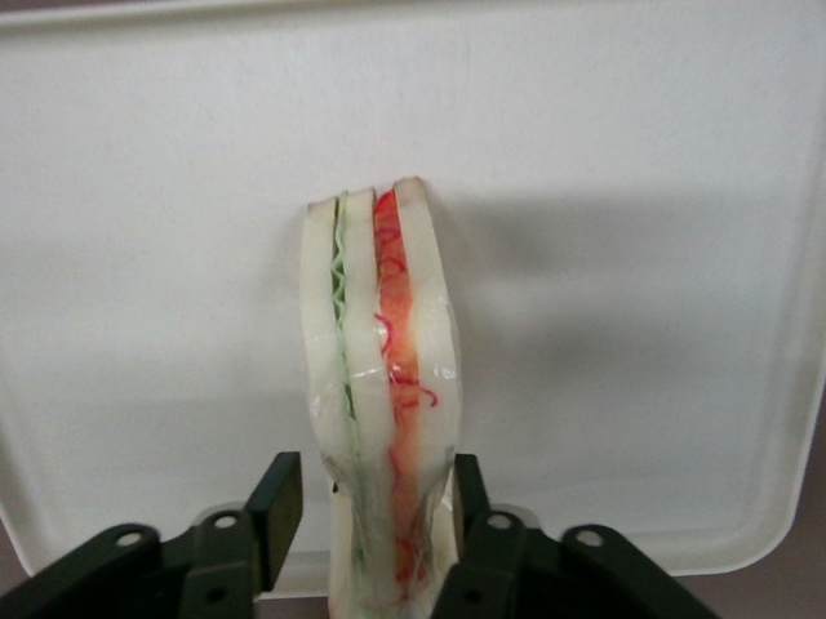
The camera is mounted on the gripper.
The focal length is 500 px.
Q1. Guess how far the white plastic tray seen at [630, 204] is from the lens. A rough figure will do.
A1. about 20 centimetres

